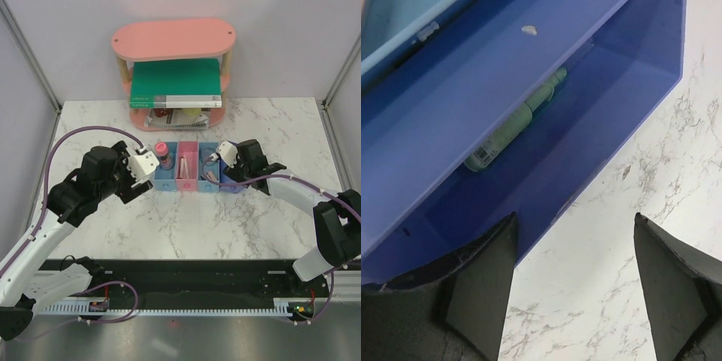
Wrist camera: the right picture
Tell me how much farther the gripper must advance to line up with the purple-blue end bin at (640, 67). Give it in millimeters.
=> 88
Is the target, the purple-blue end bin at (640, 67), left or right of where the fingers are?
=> right
